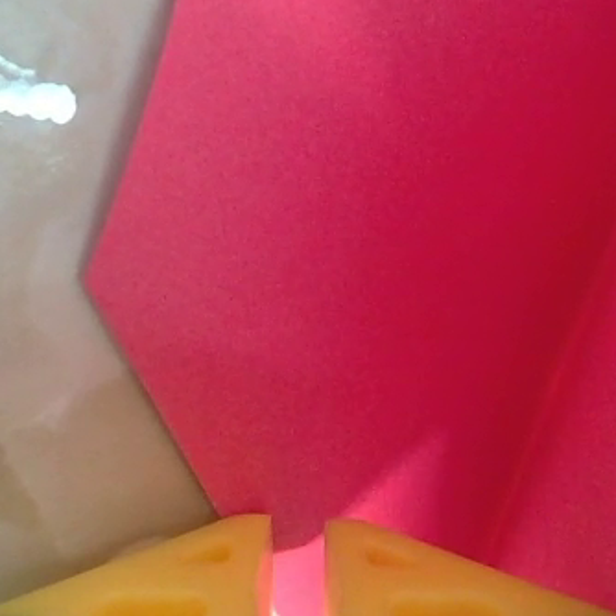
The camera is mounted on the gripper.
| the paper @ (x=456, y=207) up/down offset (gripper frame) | up by 0.042 meters |
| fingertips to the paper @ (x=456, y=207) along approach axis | 0.015 meters |
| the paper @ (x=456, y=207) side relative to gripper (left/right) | right |
